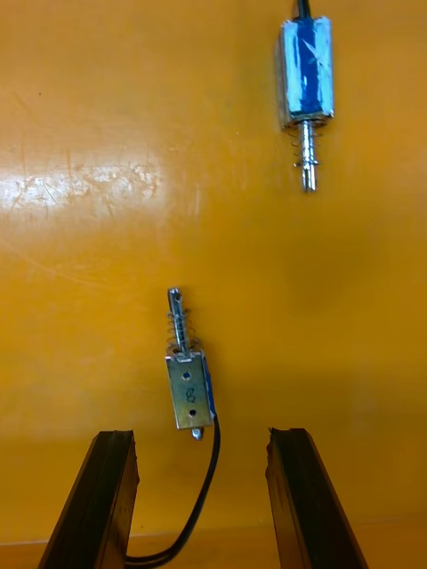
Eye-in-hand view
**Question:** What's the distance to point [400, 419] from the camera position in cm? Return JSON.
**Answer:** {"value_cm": 14.7}

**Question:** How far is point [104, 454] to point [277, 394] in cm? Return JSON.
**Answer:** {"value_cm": 7.7}

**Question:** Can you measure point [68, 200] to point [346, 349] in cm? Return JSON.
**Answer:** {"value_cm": 12.3}

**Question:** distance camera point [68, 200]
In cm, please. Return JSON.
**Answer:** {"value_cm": 12.8}

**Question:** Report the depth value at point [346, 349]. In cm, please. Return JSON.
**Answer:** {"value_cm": 14.1}

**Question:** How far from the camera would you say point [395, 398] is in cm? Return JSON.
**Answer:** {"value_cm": 14.5}

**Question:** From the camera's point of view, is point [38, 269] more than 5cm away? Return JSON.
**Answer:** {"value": true}

